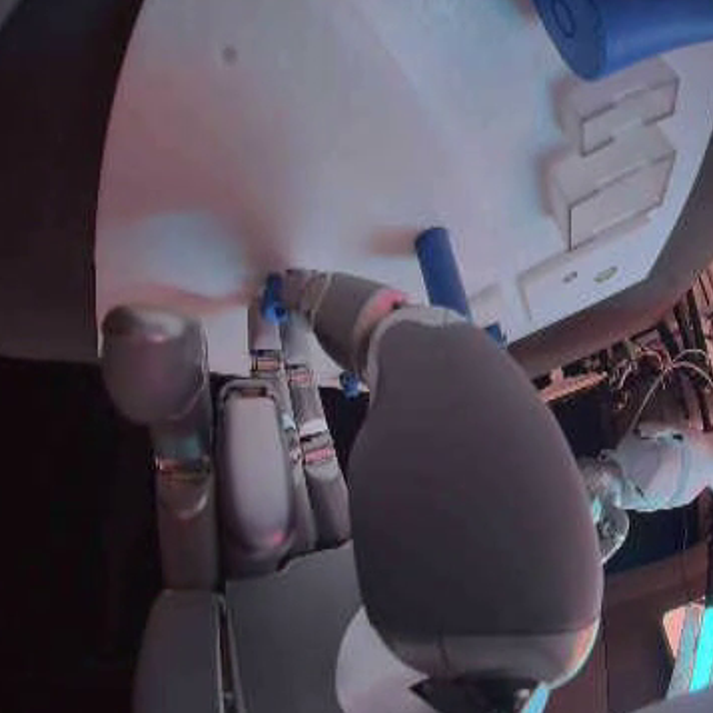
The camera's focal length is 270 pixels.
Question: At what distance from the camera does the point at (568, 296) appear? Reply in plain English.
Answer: Looking through the camera, the point at (568, 296) is about 20.8 centimetres away.

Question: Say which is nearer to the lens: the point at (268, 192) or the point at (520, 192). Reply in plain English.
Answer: Looking at the point at (268, 192) and the point at (520, 192), what sits nearer the lens is the point at (268, 192).

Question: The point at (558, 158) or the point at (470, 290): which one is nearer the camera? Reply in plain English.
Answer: Comparing the point at (558, 158) with the point at (470, 290), the nearer to the camera is the point at (558, 158).

